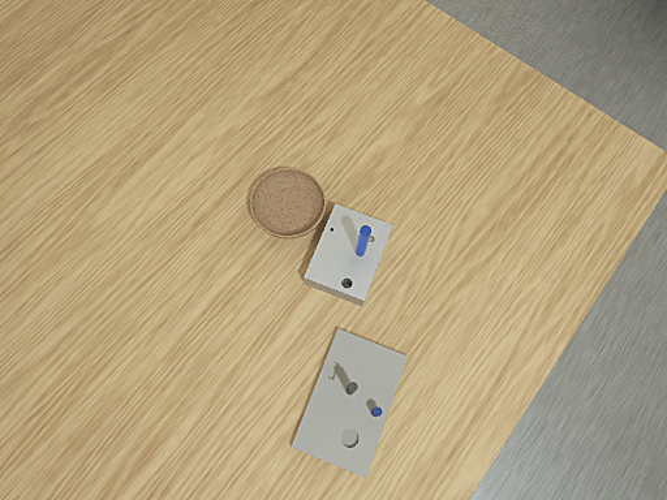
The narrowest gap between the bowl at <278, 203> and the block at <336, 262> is 0.8 centimetres.
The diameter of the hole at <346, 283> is 1.3 centimetres.
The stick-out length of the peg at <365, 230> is 6.8 centimetres.
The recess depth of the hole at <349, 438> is 0.6 centimetres.
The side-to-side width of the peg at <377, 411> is 1.0 centimetres.
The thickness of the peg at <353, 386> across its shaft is 1.0 centimetres.
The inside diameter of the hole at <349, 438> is 2.0 centimetres.
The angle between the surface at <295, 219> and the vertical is 90°.
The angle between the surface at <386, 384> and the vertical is 90°.
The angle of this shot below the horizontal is 71°.
